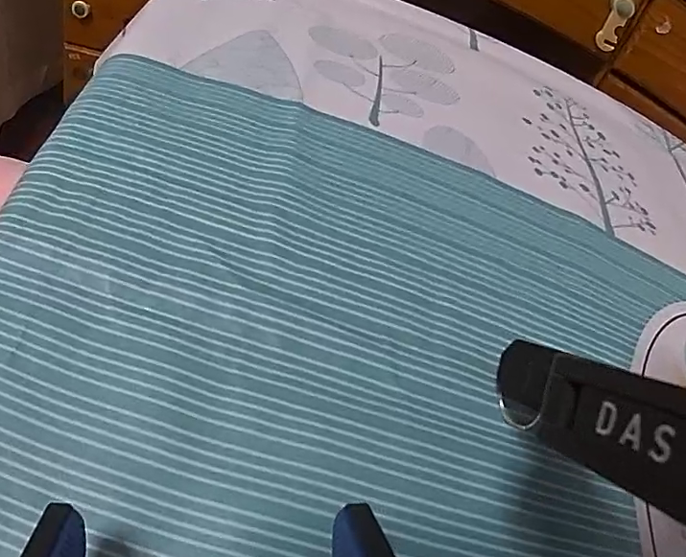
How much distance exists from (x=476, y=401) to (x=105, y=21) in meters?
0.936

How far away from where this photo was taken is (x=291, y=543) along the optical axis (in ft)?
0.453

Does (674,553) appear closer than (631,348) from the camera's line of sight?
Yes

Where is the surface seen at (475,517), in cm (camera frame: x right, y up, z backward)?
(4.1, -6.8, -16.0)

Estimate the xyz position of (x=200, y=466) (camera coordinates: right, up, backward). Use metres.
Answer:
(-0.036, -0.048, -0.143)

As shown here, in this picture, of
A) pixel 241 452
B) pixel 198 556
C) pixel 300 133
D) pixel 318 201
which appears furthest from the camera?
pixel 300 133

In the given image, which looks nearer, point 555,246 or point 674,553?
point 674,553

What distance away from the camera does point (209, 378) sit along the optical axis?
0.521ft

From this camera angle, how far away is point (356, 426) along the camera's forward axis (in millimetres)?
165

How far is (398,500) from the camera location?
0.155m

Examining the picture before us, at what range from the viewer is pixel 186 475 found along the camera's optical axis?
0.458 feet

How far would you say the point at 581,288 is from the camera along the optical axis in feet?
0.785

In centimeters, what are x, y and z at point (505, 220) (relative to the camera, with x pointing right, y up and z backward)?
(7.0, 2.6, -24.7)

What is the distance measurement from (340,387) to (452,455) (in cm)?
4.0

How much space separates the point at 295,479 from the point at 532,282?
0.428 feet

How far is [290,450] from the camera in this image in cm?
15.4

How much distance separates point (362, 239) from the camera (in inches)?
8.30

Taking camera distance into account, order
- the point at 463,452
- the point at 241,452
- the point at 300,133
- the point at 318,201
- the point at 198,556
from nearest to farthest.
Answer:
the point at 198,556 → the point at 241,452 → the point at 463,452 → the point at 318,201 → the point at 300,133

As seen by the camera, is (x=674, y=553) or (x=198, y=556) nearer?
(x=198, y=556)

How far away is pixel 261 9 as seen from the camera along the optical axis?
0.975ft

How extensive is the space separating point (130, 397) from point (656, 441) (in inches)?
4.97

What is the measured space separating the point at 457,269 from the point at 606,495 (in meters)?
0.098
